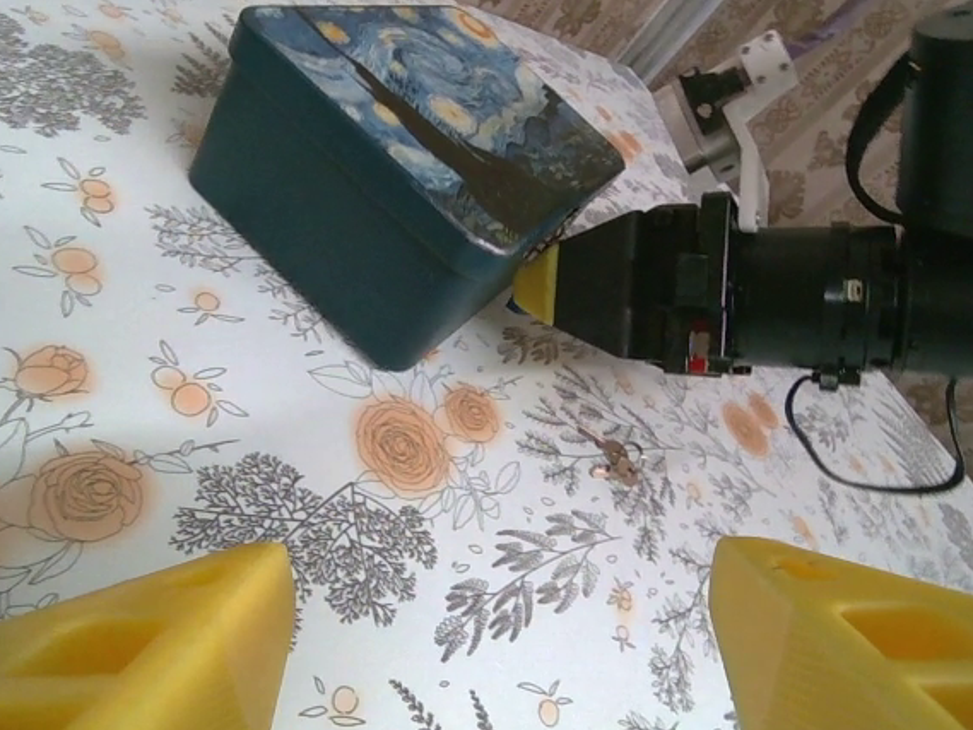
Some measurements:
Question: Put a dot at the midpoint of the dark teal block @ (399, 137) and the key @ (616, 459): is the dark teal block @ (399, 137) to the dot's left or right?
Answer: Left.

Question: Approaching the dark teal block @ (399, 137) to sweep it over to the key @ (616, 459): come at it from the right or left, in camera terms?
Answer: Left.

